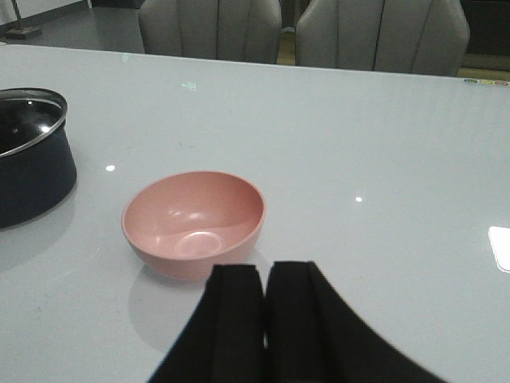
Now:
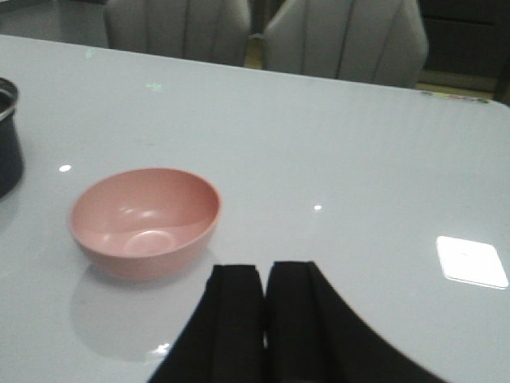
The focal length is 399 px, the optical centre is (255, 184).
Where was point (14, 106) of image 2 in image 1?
[64, 117]
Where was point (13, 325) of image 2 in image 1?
[77, 324]
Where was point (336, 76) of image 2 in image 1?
[372, 67]
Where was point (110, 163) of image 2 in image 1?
[155, 167]
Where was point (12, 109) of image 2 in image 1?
[62, 120]
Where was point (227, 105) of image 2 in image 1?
[264, 103]
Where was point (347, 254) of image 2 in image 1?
[395, 250]
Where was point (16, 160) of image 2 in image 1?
[70, 168]
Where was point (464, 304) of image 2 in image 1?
out of view
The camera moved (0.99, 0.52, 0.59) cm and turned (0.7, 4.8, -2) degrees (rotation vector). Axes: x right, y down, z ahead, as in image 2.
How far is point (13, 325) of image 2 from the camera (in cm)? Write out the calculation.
Same point in image 1: (77, 324)
Lens distortion: small
With the camera's turn undone = (77, 324) rotated by (-0.7, -4.8, 2) degrees = (29, 328)
Disparity in x = 29 − 13 = 16 px
Pixels from centre = 29 − 255 = -226 px
Depth = (focal length × move right − pixels from centre × move ahead) / disparity = (399 × 0.99 − (-226) × 0.59) / 16 = (395.01 − (-133.34)) / 16 = 528.35 / 16 = 33.0 cm
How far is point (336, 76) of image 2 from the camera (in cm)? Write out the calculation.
Same point in image 1: (372, 67)
Lens distortion: small
With the camera's turn undone = (372, 67) rotated by (-0.7, -4.8, 2) degrees = (340, 78)
Disparity in x = 340 − 336 = 4 px, too small to triangulate
Depth by eye ≈ 129.7 cm
